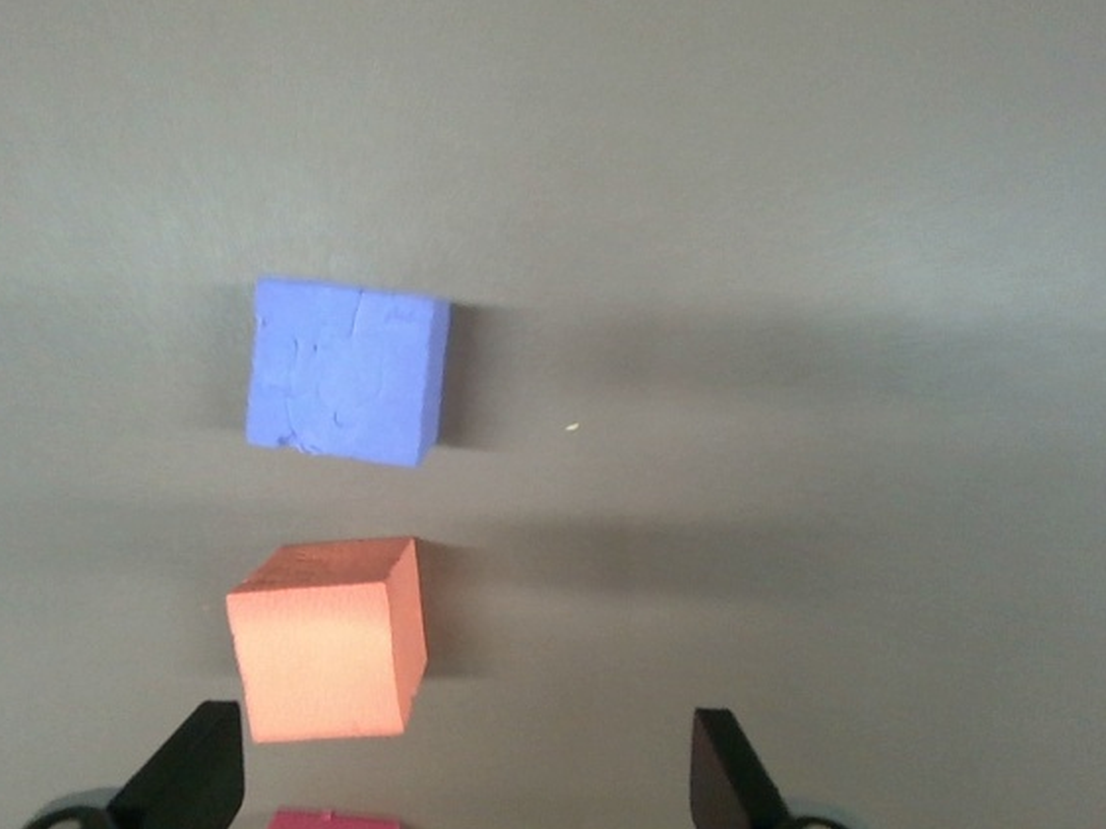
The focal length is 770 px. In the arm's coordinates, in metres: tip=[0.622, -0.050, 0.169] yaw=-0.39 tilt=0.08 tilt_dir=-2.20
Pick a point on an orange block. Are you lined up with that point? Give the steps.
Orange block: pixel (327, 615)
Where the gripper would land: (499, 539)
Error right in the picture ≈ -0.060 m
Error up in the picture ≈ -0.009 m
Picture right, in the arm's axes = (cos(yaw), sin(yaw)) = (cos(-0.39), sin(-0.39)) = (0.925, -0.380)
Picture up, in the arm's axes = (-sin(yaw), cos(yaw)) = (0.380, 0.925)
Move = error right * picture right + error up * picture up = -0.060 * (0.925, -0.380) + (-0.009) * (0.380, 0.925) = (-0.059, 0.014) m
Target = tip + move = (0.622, -0.050) + (-0.059, 0.014) = (0.563, -0.036) m
Distance to move = sqrt((-0.059)^2 + 0.014^2) = 0.061 m
Lined up (within 0.02 m)? 0.061 >= 0.02, so no
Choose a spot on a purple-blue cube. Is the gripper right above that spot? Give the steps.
Purple-blue cube: pixel (349, 359)
Where the gripper would land: (499, 539)
Error right in the picture ≈ -0.046 m
Error up in the picture ≈ 0.081 m
Picture right, in the arm's axes = (cos(yaw), sin(yaw)) = (cos(-0.39), sin(-0.39)) = (0.925, -0.380)
Picture up, in the arm's axes = (-sin(yaw), cos(yaw)) = (0.380, 0.925)
Move = error right * picture right + error up * picture up = -0.046 * (0.925, -0.380) + 0.081 * (0.380, 0.925) = (-0.012, 0.092) m
Target = tip + move = (0.622, -0.050) + (-0.012, 0.092) = (0.610, 0.042) m
Distance to move = sqrt((-0.012)^2 + 0.092^2) = 0.093 m
Lined up (within 0.02 m)? 0.093 >= 0.02, so no
